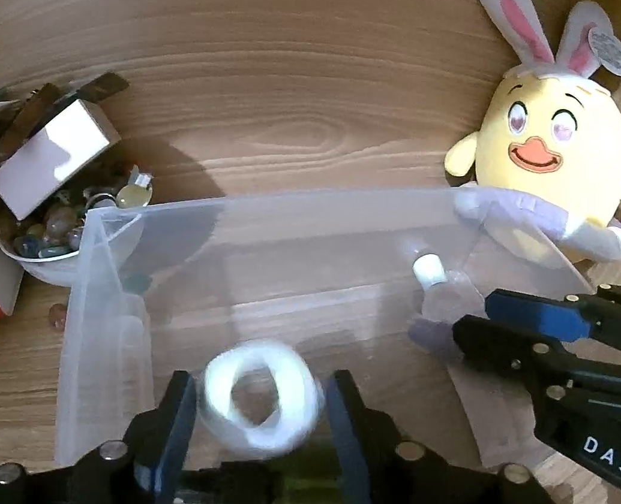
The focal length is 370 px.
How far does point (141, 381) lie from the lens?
0.525ft

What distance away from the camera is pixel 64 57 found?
7.19 inches

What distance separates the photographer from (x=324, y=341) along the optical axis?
0.690 feet

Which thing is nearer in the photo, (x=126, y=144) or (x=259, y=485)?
(x=259, y=485)

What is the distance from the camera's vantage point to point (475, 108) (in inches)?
12.92

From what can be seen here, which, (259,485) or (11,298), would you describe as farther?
(11,298)

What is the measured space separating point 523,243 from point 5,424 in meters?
0.33

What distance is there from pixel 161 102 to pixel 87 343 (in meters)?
0.19

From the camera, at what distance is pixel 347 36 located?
250 millimetres

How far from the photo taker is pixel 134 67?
210 mm

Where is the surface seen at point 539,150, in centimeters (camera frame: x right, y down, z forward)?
(18.2, -8.3, 24.3)

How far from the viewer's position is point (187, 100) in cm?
24.1

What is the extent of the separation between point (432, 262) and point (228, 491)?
7.48 inches

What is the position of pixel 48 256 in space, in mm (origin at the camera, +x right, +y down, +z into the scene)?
(-141, -1, 164)

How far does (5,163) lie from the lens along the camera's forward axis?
147 mm

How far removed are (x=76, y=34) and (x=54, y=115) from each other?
0.08 m

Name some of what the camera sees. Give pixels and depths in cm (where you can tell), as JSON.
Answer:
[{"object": "yellow bunny-eared plush", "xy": [557, 177], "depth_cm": 23.4}, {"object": "clear plastic bin", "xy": [101, 320]}, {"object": "white tape roll", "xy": [260, 401], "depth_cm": 16.8}, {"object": "white cap", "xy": [429, 268], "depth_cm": 23.9}, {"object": "green bottle", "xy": [305, 491], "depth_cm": 10.6}, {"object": "white box", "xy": [53, 165], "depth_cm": 16.2}]

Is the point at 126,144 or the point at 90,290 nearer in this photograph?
the point at 90,290
